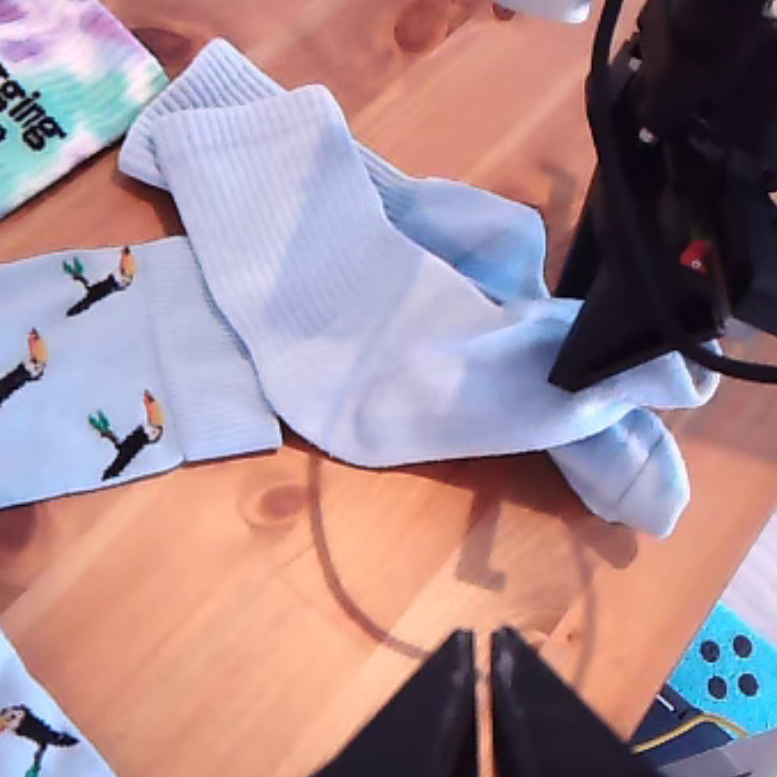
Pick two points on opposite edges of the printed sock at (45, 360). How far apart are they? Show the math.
Actual size ≈ 7.9 cm
Edge pixels: (23, 260), (75, 490)
Size in the image = √((75 − 23)² + (490 − 260)²) = 236 px
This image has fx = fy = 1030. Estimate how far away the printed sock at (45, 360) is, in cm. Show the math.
Depth = focal length × actual size / size in the image = 1030 × 7.9 / 236 = 34.5 cm
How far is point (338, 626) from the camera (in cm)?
33.3
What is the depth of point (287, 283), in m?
0.359
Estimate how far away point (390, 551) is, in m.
0.347
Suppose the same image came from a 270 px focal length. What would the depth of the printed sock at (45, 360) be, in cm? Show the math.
Depth = focal length × actual size / size in the image = 270 × 7.9 / 236 = 9.0 cm
